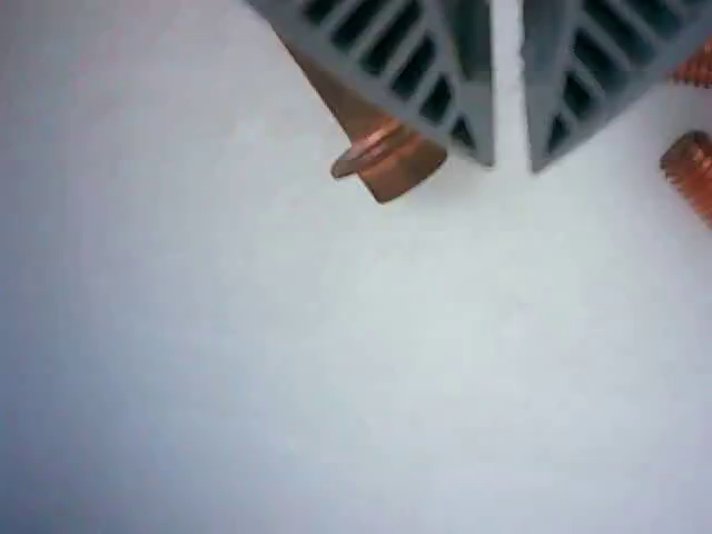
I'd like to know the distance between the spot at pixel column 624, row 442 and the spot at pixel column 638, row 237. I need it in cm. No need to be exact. 9
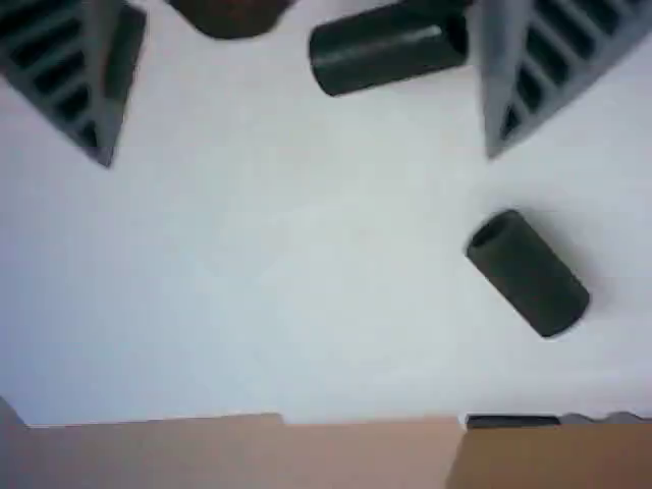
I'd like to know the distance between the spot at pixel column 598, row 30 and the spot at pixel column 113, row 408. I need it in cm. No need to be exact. 21
